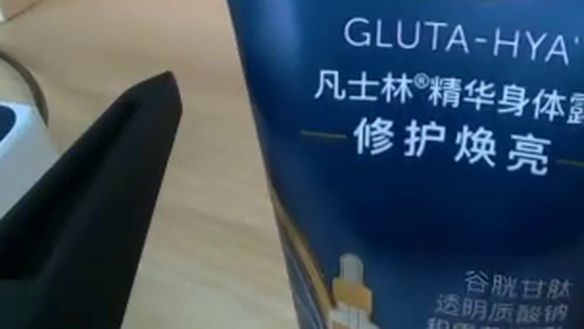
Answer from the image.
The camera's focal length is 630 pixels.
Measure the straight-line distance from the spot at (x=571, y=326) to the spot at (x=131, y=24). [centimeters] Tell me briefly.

A string stretched from the spot at (x=571, y=326) to the spot at (x=131, y=24) would measure 37.1 cm.

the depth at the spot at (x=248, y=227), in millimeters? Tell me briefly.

Seen from the camera, the spot at (x=248, y=227) lies at a depth of 268 mm.

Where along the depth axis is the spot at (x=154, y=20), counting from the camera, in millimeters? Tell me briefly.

Seen from the camera, the spot at (x=154, y=20) lies at a depth of 420 mm.

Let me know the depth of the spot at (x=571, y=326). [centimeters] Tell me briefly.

The spot at (x=571, y=326) appears at a camera distance of 10.2 cm.

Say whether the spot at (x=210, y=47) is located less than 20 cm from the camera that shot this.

no

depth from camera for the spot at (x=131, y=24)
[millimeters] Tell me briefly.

The spot at (x=131, y=24) lies at roughly 421 mm from the camera.

